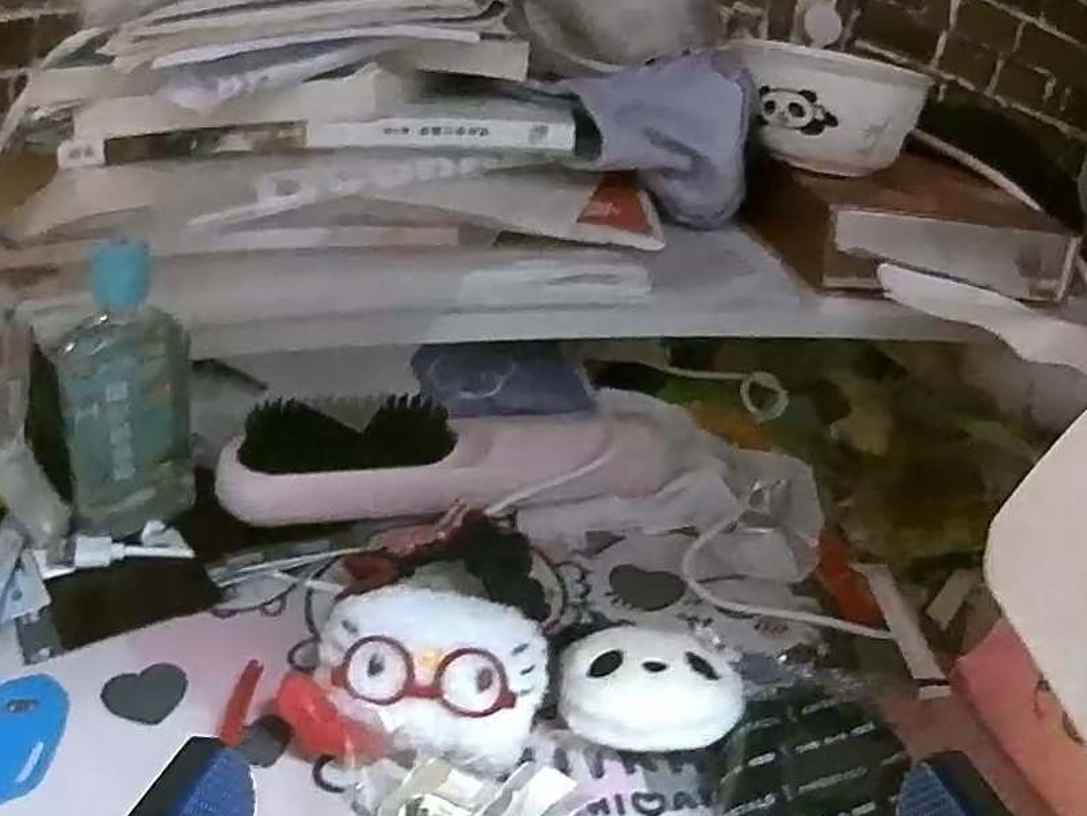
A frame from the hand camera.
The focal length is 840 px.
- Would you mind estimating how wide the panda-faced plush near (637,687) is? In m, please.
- 0.038 meters
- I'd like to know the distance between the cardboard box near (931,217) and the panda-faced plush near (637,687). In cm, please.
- About 28.0 centimeters, straight-line.
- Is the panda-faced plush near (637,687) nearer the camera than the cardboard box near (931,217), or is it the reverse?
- That would be the panda-faced plush.
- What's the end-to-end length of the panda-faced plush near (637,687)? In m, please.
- Around 0.058 meters long.
